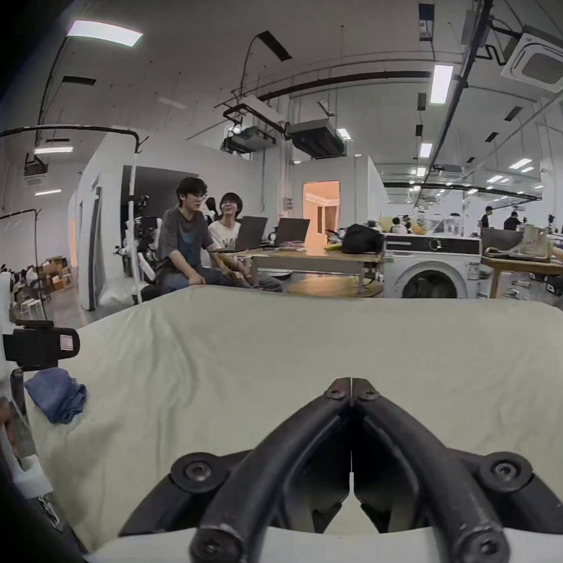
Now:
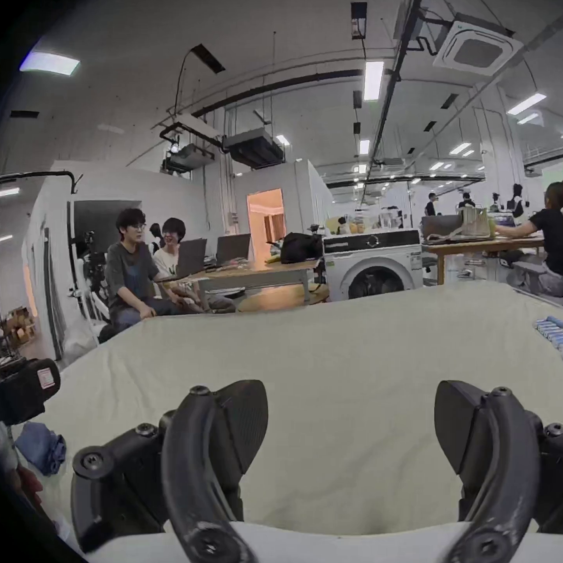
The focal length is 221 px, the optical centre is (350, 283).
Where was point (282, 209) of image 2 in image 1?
[338, 201]
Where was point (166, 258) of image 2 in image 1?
[221, 231]
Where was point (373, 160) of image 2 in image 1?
[432, 165]
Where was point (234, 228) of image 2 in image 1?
[288, 214]
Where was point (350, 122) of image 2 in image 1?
[413, 123]
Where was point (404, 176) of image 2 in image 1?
[461, 185]
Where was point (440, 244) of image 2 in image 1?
[500, 258]
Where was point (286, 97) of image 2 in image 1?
[351, 91]
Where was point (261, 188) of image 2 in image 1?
[319, 178]
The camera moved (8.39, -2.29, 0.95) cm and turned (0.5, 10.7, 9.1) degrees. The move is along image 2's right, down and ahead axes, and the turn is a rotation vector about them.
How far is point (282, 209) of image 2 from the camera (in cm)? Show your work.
In image 1: (338, 201)
Lens distortion: too large to triangulate
Depth by eye ≈ 583.9 cm
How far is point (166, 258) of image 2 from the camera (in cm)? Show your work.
In image 1: (221, 231)
Lens distortion: too large to triangulate
Depth by eye ≈ 143.0 cm
